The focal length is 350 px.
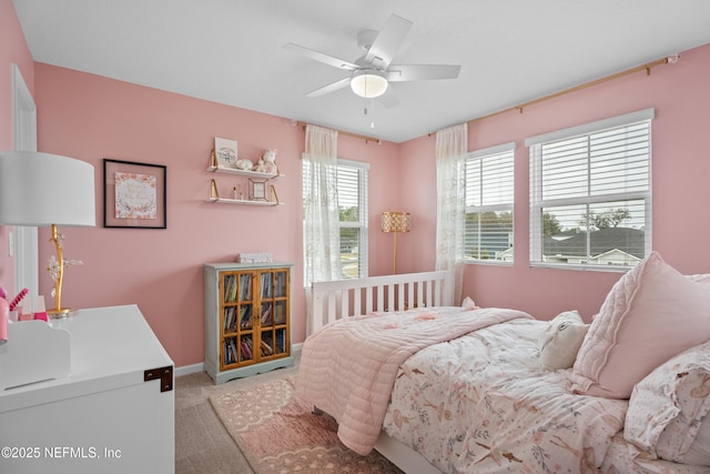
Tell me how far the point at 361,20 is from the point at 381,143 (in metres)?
2.44

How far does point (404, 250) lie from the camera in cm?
457

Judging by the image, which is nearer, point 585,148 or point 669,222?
point 669,222

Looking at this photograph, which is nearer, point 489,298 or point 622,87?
point 622,87

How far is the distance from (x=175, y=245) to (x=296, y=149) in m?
1.56

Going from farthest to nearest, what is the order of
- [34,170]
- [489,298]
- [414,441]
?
[489,298] > [414,441] > [34,170]

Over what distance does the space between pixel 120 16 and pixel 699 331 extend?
3.08m

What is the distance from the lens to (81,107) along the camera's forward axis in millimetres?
2660

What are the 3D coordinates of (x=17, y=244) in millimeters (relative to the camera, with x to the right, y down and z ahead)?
(-2054, 47, 2111)

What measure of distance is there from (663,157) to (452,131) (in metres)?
1.87

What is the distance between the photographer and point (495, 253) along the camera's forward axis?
3.55m

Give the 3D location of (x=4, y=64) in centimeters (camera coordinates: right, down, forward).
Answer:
(-176, -86, 174)

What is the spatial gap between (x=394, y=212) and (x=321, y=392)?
2695 mm

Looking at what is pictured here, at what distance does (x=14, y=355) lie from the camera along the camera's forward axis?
88cm

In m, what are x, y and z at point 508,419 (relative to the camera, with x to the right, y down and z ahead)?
(0.56, 0.67, 1.27)

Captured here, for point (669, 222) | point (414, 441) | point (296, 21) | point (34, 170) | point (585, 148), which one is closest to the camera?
point (34, 170)

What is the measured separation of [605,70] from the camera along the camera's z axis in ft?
8.63

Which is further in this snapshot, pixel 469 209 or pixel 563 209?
pixel 469 209

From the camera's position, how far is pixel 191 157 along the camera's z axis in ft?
10.3

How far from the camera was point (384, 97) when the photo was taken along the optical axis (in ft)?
8.11

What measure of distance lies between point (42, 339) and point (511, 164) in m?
3.57

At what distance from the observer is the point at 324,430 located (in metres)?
2.20

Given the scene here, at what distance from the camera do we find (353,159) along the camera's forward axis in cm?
420
